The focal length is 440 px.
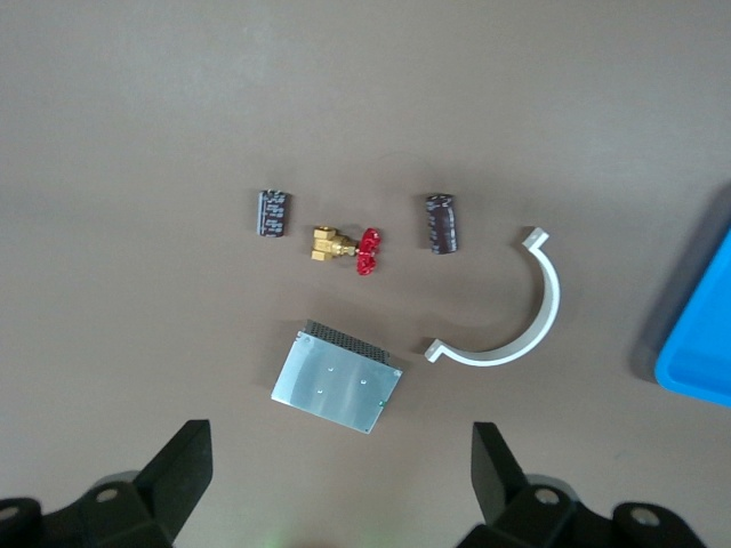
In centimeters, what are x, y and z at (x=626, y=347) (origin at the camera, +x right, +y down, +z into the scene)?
(32.4, 8.7, 55.3)

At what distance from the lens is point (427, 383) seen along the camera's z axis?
1.857 ft

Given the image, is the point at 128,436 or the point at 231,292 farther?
the point at 128,436

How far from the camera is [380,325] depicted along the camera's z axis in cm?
54.1

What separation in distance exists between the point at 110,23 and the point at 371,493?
25.27 inches

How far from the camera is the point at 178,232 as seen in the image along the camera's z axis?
50.1 centimetres

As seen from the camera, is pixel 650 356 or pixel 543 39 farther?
pixel 650 356

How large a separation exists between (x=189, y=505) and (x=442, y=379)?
18.11 inches

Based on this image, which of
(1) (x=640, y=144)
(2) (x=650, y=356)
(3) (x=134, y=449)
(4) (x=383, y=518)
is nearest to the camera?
(1) (x=640, y=144)

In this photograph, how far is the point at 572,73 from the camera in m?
0.452

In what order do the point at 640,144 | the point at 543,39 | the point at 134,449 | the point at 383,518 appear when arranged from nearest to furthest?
1. the point at 543,39
2. the point at 640,144
3. the point at 134,449
4. the point at 383,518

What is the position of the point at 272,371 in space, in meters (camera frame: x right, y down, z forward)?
(-0.122, 0.117, 0.559)

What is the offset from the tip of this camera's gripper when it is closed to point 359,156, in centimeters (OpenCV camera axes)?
(0.0, -19.4, 31.3)

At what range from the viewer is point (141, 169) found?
18.84 inches

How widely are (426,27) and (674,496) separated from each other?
0.704 metres

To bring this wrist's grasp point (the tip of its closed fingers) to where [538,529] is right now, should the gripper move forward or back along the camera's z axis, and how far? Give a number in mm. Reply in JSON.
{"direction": "back", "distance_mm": 72}

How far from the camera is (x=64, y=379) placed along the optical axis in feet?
1.838

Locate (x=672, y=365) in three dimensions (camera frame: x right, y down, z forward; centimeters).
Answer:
(38.1, 10.9, 55.1)

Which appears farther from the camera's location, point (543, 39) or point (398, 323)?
point (398, 323)

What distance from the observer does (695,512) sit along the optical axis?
63.8 centimetres

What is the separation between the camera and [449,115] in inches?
18.29

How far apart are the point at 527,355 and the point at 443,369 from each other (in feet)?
0.347

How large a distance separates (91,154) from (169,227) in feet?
0.356

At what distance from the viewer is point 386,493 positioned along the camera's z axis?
2.040ft

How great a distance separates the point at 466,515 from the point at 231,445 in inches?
13.76

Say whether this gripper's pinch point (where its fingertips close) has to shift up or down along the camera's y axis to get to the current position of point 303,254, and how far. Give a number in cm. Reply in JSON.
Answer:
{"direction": "up", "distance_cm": 9.1}

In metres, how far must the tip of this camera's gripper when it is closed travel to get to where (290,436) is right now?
0.461
